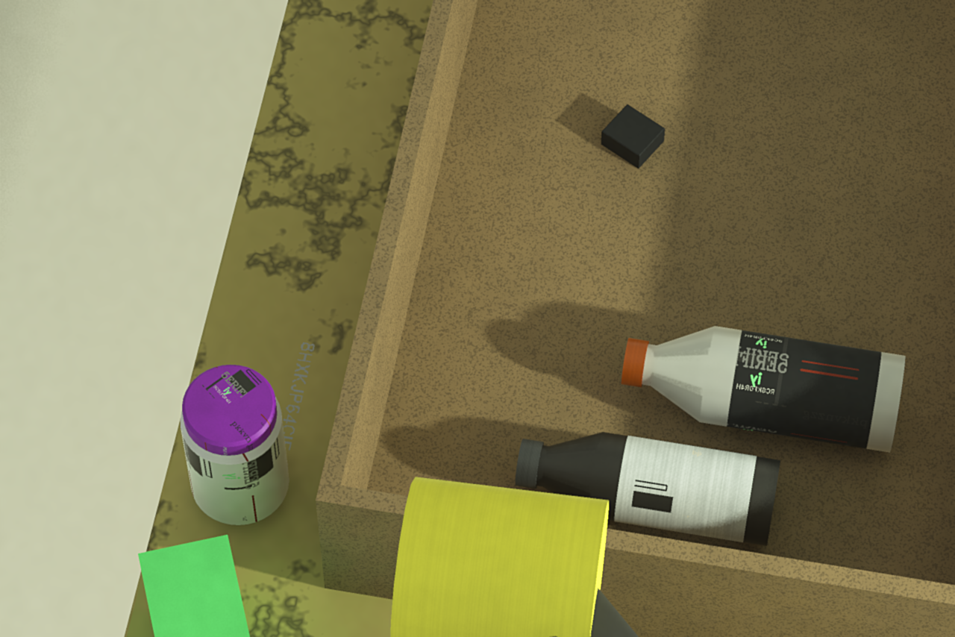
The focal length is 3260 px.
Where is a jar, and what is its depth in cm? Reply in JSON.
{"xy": [234, 444], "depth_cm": 196.4}
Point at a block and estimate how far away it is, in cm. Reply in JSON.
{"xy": [633, 136], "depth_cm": 217.9}
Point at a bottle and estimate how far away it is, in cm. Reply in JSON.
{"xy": [659, 483], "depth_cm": 200.8}
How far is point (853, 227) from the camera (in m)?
2.16
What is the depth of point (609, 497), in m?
2.01
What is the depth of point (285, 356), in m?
2.12
